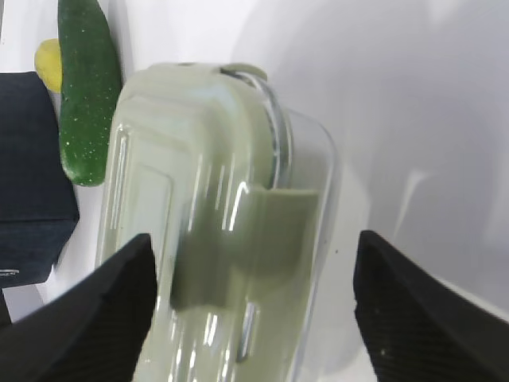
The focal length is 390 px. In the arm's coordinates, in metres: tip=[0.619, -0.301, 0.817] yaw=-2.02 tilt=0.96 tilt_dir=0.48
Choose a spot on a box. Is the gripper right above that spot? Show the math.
Box: at (215, 231)
Going straight down, the gripper lands at: (252, 258)
Error right in the image: about 0.005 m, after correcting for the viewing angle (in raw pixels, the point is left of the landing spot)
Error up in the image: about 0.009 m
Image right, in the arm's axes = (cos(yaw), sin(yaw)) = (cos(-2.02), sin(-2.02)) = (-0.434, -0.901)
Image up, in the arm's axes = (-sin(yaw), cos(yaw)) = (0.901, -0.434)
Move = error right * image right + error up * image up = 0.005 * (-0.434, -0.901) + 0.009 * (0.901, -0.434) = (0.006, -0.008) m
Target = tip + move = (0.619, -0.301) + (0.006, -0.008) = (0.625, -0.309) m
Length of the move = sqrt(0.006^2 + (-0.008)^2) = 0.010 m
Lined up (within 0.02 m)? 0.010 < 0.02, so yes
